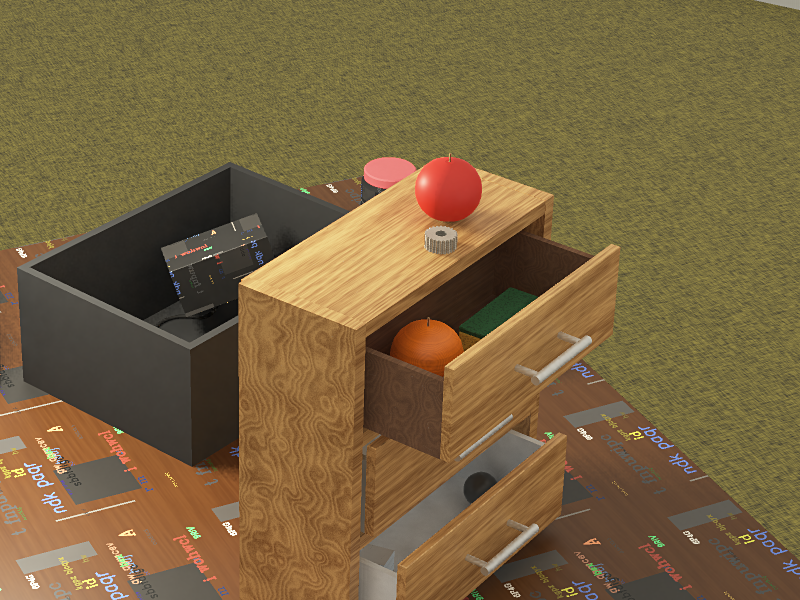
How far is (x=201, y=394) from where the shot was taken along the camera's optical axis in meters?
2.877

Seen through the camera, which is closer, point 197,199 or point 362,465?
point 362,465

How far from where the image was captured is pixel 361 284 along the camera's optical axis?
2.473 metres

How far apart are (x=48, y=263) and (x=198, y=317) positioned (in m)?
0.274

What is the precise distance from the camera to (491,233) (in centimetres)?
257.9

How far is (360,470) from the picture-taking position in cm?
249.2

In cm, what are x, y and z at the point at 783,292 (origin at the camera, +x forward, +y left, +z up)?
(504.7, -82.2, 1.6)

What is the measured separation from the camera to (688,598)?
271.4 cm

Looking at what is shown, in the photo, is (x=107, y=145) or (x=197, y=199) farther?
(x=107, y=145)

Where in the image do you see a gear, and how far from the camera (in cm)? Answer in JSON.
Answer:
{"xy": [440, 240], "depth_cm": 252.7}

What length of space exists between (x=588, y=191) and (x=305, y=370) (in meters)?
3.031

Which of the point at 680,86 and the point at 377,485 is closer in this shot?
the point at 377,485

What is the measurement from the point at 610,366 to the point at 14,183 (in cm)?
149.3

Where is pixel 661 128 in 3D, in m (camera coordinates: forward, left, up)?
(5.724, -0.635, 0.417)

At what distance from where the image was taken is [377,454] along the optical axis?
2487 millimetres

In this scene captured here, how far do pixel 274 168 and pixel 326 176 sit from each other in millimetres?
126

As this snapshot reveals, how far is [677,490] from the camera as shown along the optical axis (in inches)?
114.26

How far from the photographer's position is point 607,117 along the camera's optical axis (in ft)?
18.923
